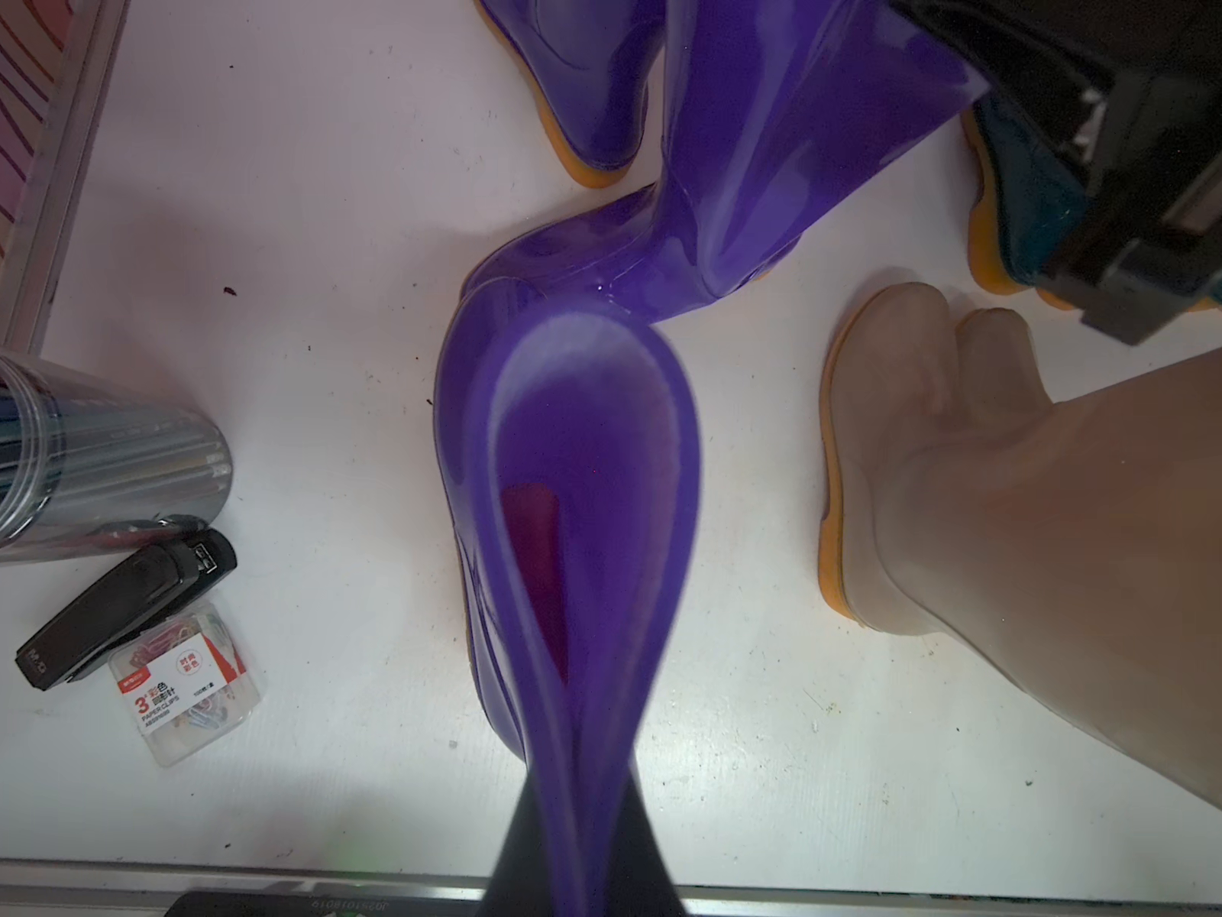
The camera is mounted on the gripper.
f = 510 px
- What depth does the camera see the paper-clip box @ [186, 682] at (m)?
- 0.292 m
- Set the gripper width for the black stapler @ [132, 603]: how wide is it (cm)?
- 3.4 cm
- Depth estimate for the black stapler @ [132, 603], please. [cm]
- 27.6 cm
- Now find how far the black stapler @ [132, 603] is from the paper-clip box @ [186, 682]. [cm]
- 5.2 cm
